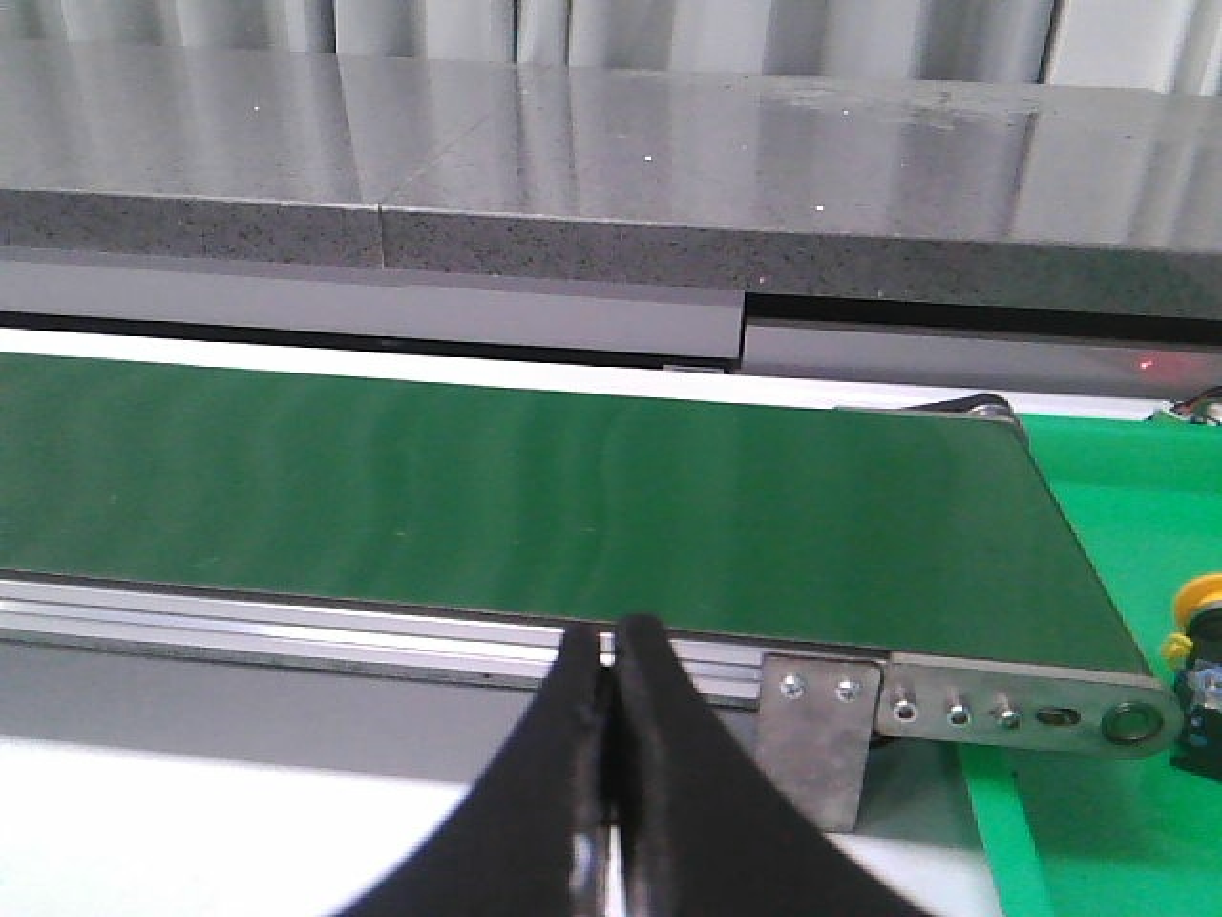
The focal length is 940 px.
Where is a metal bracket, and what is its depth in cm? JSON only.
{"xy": [821, 734], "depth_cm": 28.1}
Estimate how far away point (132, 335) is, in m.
0.632
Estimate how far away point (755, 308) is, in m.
0.594
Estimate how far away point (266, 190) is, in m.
0.585
